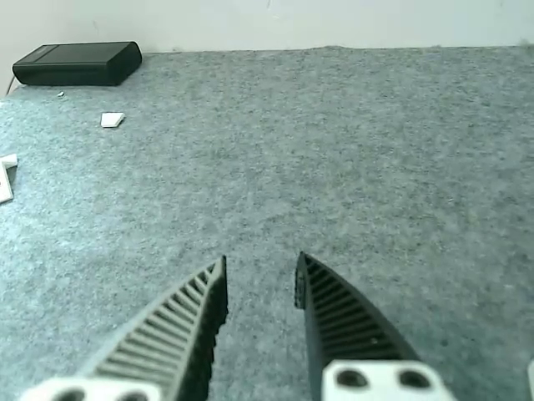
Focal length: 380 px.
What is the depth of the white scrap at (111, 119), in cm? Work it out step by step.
Real span: about 2.0 cm
Edges: (101, 119), (123, 119)
Span in pixels = 123 - 101 = 22 px
Distance = focal length * real span / span in pixels = 380 * 2.0 / 22 = 34.5 cm
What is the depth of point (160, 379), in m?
0.078
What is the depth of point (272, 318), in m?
0.180
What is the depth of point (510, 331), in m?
0.166
